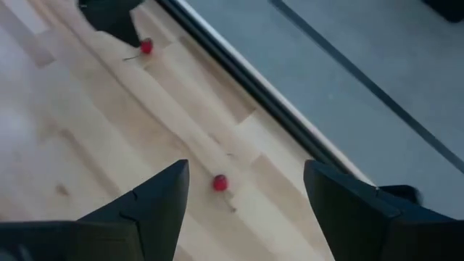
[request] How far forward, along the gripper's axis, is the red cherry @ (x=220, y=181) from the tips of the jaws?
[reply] About 6.7 inches along the axis.
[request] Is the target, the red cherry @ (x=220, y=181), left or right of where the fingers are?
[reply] Pretty sure it's left.
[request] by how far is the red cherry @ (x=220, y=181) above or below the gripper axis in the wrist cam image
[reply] Roughly 4.6 inches down.
